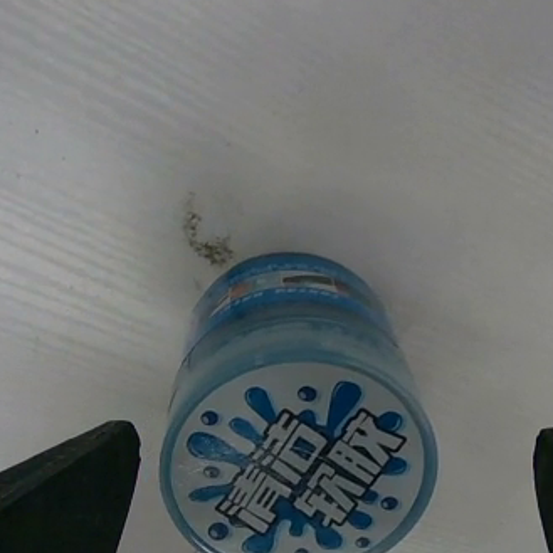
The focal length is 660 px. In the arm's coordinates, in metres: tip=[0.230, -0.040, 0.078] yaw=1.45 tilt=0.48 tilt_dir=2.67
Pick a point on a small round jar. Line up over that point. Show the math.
Small round jar: at (298, 461)
Going straight down, the gripper lands at: (332, 436)
Offset right in the picture ≈ -0.007 m
Offset up in the picture ≈ -0.005 m
Picture right, in the arm's axes = (cos(yaw), sin(yaw)) = (cos(1.45), sin(1.45)) = (0.121, 0.993)
Picture up, in the arm's axes = (-sin(yaw), cos(yaw)) = (-0.993, 0.121)
Move = offset right × picture right + offset up × picture up = -0.007 × (0.121, 0.993) + (-0.005) × (-0.993, 0.121) = (0.004, -0.008) m
New position = tip + move = (0.230, -0.040) + (0.004, -0.008) = (0.234, -0.048) m
Length of the move = √(0.004² + (-0.008)²) = 0.009 m
Already lined up (within 0.02 m)? 0.009 < 0.02, so yes
